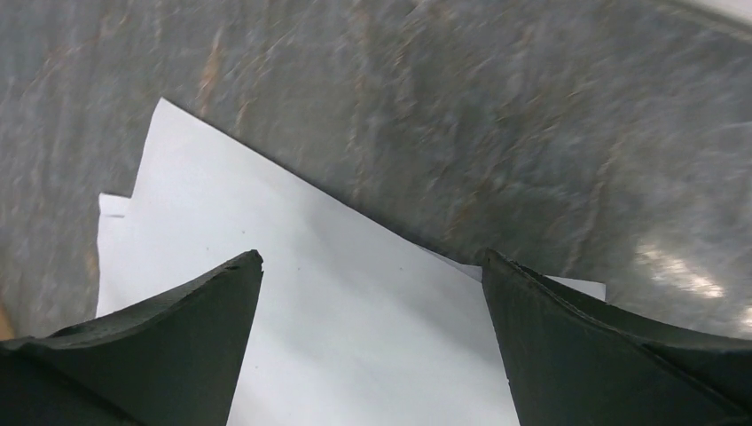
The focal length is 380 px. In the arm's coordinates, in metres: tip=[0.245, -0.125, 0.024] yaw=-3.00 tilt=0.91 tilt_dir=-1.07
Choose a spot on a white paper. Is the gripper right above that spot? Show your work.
White paper: pixel (372, 352)
Going straight down, the gripper lands at: (392, 250)
Error right in the image ≈ -0.010 m
Error up in the image ≈ -0.048 m
Image right, in the arm's axes = (cos(yaw), sin(yaw)) = (cos(-3.00), sin(-3.00)) = (-0.990, -0.141)
Image up, in the arm's axes = (-sin(yaw), cos(yaw)) = (0.141, -0.990)
Move = error right × image right + error up × image up = -0.010 × (-0.990, -0.141) + (-0.048) × (0.141, -0.990) = (0.003, 0.049) m
Target = tip + move = (0.245, -0.125) + (0.003, 0.049) = (0.248, -0.076) m
Distance to move = √(0.003² + 0.049²) = 0.049 m
Lined up (within 0.02 m)? 0.049 ≥ 0.02, so no
